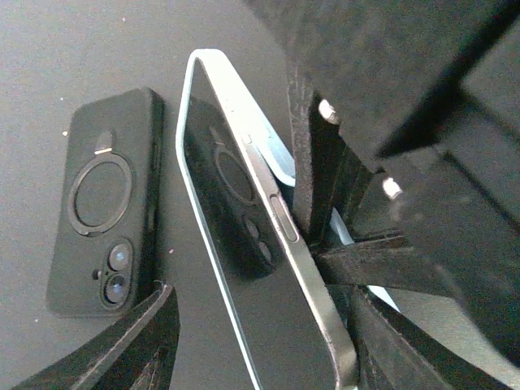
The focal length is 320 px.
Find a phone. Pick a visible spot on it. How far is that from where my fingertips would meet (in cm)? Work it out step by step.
Where the fingertips would meet: at (263, 307), depth: about 9.6 cm
Phone: at (101, 268), depth: about 18.7 cm
Ahead = object depth - fingertip depth = 18.7 - 9.6 = 9.1 cm
Right of the fingertips: about -9.5 cm
Down from the fingertips: about 0.9 cm
Total distance = sqrt(ahead^2 + right^2 + down^2) = sqrt(9.1^2 + (-9.5)^2 + 0.9^2) = 13.2 cm
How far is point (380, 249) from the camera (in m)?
0.067
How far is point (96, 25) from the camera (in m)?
0.280
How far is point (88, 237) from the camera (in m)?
0.198
